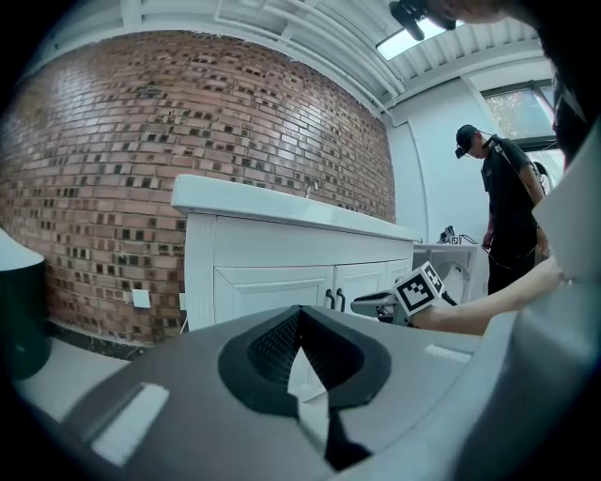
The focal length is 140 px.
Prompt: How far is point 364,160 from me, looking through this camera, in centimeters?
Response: Its depth is about 126.2 cm.

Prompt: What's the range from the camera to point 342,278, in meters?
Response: Approximately 0.385 m.

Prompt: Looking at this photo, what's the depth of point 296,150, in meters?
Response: Maybe 0.849 m.

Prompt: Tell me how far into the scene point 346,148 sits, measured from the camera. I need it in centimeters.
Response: Roughly 111.1 cm from the viewpoint.

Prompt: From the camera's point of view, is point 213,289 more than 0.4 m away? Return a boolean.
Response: false

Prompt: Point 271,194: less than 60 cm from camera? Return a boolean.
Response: true

